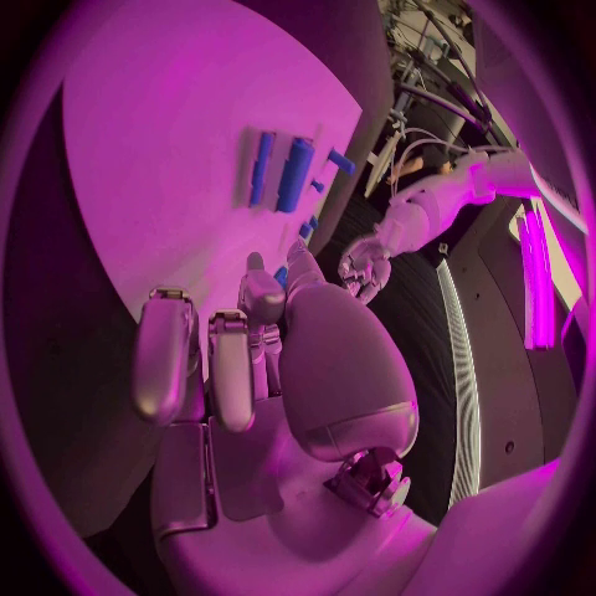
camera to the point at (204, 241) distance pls 126 millimeters
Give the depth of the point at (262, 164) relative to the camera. 116 millimeters
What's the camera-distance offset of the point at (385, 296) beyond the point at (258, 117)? 1432 millimeters
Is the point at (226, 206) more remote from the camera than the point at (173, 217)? Yes
